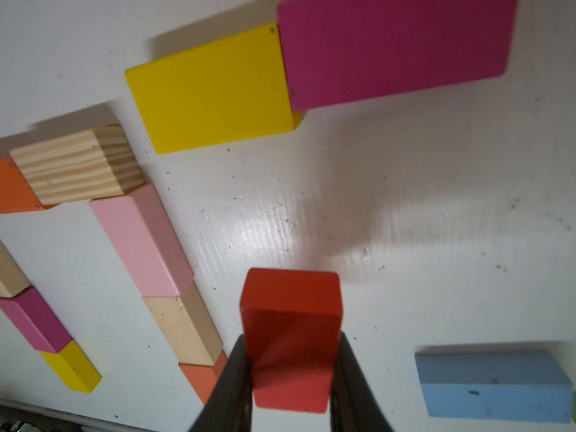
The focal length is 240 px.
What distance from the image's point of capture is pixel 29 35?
10.4 centimetres

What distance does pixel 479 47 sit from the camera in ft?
0.221

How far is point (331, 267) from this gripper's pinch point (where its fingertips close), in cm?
4.4

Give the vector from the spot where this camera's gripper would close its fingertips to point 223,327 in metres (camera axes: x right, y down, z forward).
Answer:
(-0.044, 0.022, 0.070)

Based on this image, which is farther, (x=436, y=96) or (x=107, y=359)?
(x=107, y=359)

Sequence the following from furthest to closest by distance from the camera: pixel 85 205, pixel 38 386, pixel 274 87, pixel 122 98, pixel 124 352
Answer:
pixel 38 386, pixel 124 352, pixel 85 205, pixel 122 98, pixel 274 87

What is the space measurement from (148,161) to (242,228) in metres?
0.056

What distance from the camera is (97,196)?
4.69 inches

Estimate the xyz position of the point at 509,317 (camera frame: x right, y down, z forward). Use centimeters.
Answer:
(10.5, 4.5, 11.6)

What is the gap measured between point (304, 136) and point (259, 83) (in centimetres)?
2.7

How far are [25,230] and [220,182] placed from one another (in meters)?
0.154

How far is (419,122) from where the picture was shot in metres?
0.089

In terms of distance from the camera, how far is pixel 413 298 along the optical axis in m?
0.122

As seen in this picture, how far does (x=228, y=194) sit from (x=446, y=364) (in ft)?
0.459

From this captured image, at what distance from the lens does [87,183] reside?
11.7 centimetres

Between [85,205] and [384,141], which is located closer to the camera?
[384,141]

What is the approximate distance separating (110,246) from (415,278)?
0.582 ft

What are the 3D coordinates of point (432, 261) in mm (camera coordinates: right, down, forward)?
(66, 19, 112)

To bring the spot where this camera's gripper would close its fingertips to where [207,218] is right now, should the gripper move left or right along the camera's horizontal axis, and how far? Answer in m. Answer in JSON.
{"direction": "left", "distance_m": 0.043}

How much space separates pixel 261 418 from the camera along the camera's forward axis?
20.5 cm

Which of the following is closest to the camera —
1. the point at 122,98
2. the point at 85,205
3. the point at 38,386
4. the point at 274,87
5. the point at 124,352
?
the point at 274,87

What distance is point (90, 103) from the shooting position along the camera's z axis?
0.113 m

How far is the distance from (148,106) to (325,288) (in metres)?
0.091

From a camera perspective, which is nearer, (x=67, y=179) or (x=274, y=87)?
(x=274, y=87)

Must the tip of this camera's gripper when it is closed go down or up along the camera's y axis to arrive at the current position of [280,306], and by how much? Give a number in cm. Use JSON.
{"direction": "up", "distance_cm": 2.5}

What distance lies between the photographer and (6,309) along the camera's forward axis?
194 mm

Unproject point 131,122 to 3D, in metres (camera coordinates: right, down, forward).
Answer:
(-0.074, -0.041, 0.113)
